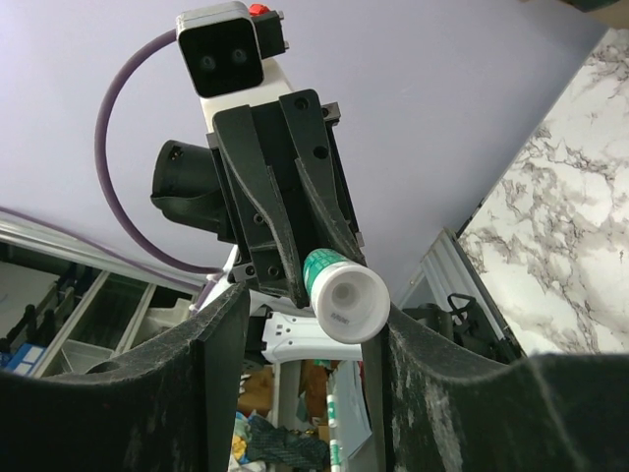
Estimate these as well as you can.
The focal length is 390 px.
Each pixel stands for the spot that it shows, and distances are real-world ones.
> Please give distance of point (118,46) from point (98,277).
Roughly 246.4 centimeters.
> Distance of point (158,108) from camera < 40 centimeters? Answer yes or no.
No.
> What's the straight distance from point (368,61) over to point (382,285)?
Roughly 57.6 centimeters.
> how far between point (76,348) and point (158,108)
Roughly 203.9 centimeters.
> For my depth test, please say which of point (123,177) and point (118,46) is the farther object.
Point (123,177).
